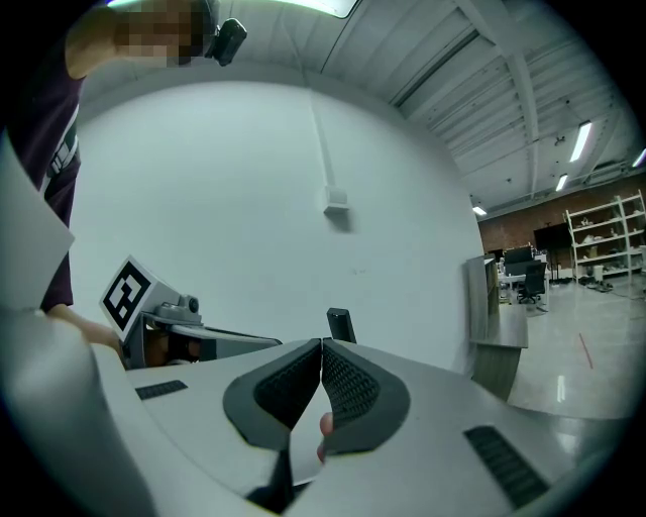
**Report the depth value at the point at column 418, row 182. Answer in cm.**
80.6 centimeters

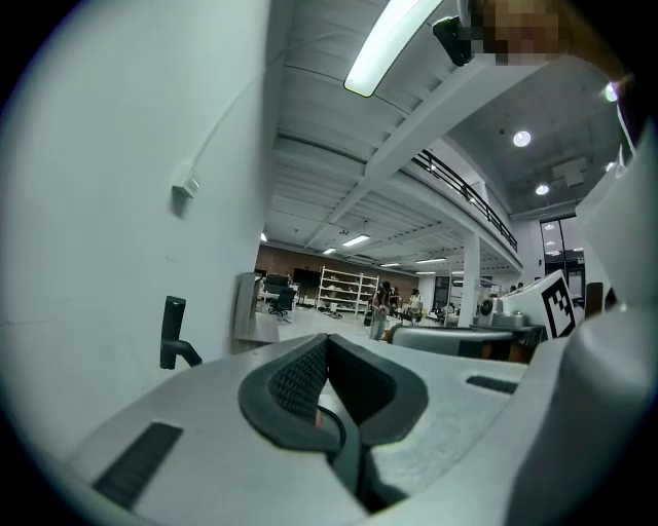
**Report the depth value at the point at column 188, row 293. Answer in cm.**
54.5 centimeters

